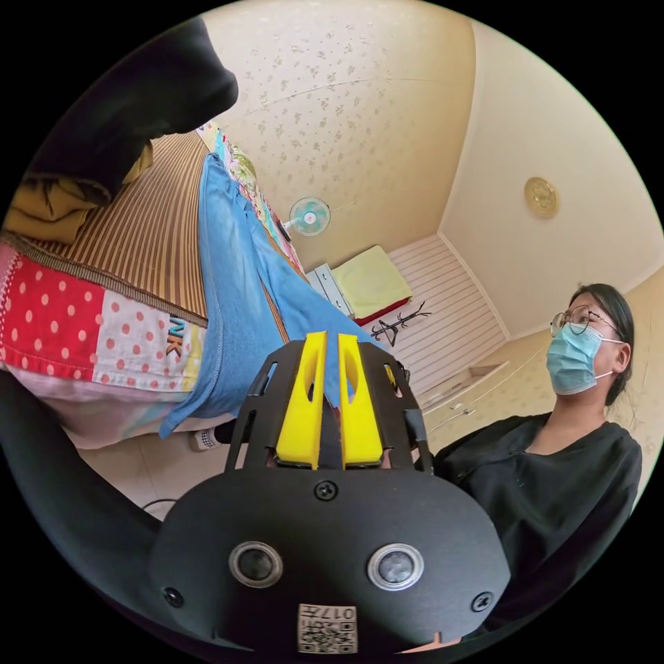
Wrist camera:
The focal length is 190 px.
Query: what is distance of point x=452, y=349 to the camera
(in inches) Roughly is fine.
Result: 158in, roughly.
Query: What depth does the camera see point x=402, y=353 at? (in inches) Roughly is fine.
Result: Point x=402, y=353 sits about 166in away.
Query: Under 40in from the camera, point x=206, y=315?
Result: yes
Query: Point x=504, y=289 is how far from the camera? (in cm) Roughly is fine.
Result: Roughly 328cm.
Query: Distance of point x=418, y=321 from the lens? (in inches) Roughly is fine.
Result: 167in or so.
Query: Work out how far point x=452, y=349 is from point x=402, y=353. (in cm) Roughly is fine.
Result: approx 120cm
